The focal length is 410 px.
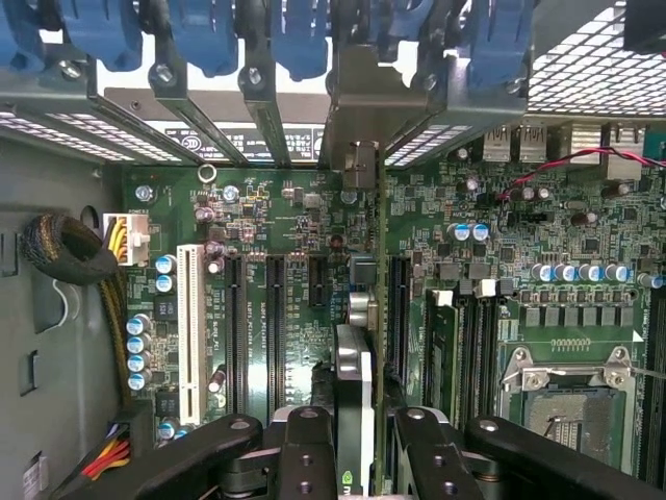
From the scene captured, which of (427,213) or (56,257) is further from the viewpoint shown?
(427,213)

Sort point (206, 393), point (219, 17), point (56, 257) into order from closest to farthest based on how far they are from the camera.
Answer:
point (219, 17)
point (56, 257)
point (206, 393)

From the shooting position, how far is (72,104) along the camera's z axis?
0.321ft

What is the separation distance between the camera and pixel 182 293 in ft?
0.632

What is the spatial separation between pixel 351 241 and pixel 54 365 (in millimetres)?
137

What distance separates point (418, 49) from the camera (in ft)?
0.310

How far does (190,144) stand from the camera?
6.20 inches

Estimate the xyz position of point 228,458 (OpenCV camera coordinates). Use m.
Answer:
(-0.023, 0.045, 0.089)

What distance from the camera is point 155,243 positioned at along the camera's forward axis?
0.656 ft

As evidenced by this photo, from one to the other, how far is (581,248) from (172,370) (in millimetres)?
220

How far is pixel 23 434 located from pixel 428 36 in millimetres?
179

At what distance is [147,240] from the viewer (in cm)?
19.3

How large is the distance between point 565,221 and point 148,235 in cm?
21.0

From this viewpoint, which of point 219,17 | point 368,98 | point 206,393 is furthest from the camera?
point 206,393

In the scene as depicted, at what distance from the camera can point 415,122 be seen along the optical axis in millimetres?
113

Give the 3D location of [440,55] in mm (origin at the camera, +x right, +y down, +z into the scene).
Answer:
(25, -46, 94)

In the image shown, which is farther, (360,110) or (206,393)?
(206,393)

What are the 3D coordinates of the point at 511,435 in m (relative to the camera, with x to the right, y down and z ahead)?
(0.042, 0.042, 0.094)

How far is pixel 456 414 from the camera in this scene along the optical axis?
0.705 ft

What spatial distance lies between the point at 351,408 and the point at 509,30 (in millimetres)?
109

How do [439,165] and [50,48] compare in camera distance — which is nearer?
[50,48]

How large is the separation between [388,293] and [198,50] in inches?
5.87

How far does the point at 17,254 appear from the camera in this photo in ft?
0.450
